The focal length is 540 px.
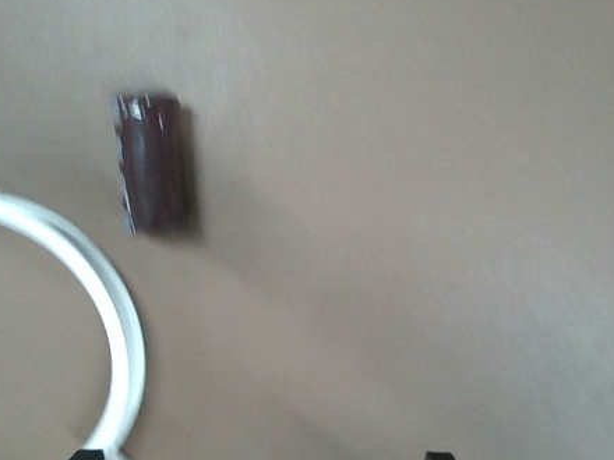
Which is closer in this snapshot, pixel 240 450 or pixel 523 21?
pixel 523 21

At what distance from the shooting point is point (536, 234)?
0.27 meters

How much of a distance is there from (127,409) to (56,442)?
57 millimetres

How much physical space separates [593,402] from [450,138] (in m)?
0.15

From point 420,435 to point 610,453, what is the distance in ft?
0.33

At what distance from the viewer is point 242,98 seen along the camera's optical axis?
10.33 inches

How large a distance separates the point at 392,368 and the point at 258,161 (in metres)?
0.12

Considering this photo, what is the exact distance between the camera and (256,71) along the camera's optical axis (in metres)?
0.26

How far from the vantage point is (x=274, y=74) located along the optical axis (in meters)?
0.26

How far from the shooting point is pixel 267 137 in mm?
264

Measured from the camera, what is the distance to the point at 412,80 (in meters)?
0.26

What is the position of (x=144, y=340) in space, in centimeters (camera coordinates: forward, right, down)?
(27.5, -8.4, 5.7)

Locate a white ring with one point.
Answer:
[120,340]

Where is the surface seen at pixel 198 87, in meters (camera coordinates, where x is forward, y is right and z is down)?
(0.262, -0.051, -0.068)

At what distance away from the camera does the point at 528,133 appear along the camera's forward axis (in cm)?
26.1

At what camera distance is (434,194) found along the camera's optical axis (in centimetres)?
26.5

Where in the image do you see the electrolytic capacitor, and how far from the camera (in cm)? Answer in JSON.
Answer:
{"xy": [156, 163], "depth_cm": 24.3}
